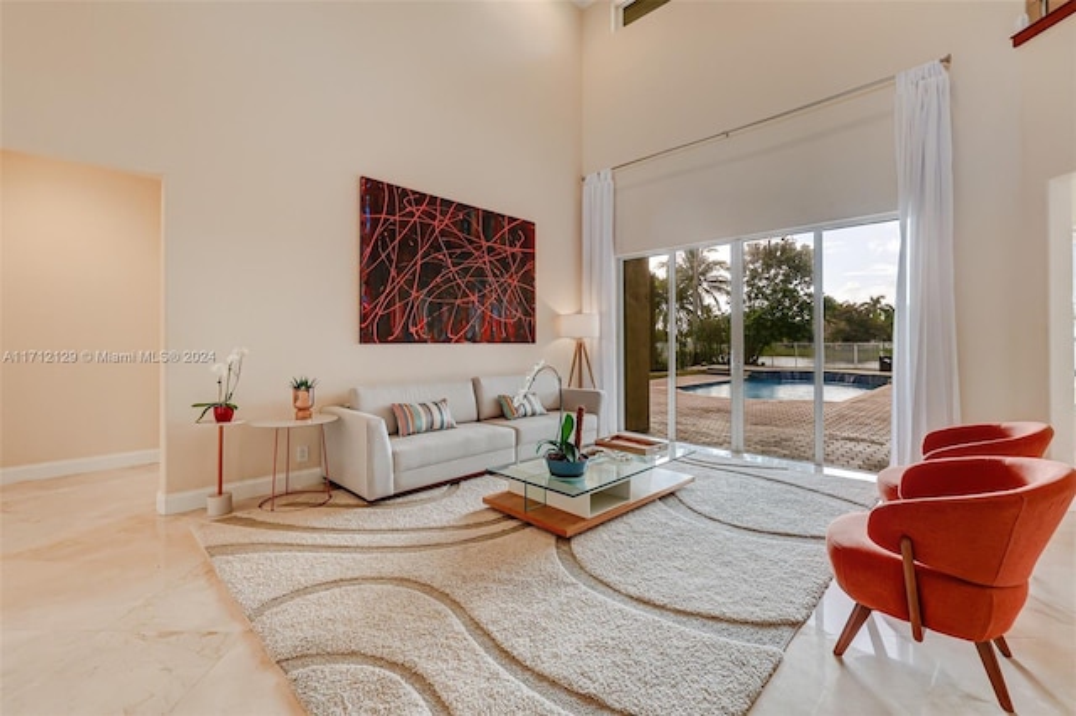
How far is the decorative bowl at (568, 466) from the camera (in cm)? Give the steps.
Endpoints: (545, 462), (586, 464)
True span ~ 26.9 cm
Span in the image = sqrt((586 - 545)**2 + (464 - 462)**2) = 41 px
Focal length ~ 470 px
Distance = focal length * true span / span in the image = 470 * 26.9 / 41 = 308.4 cm
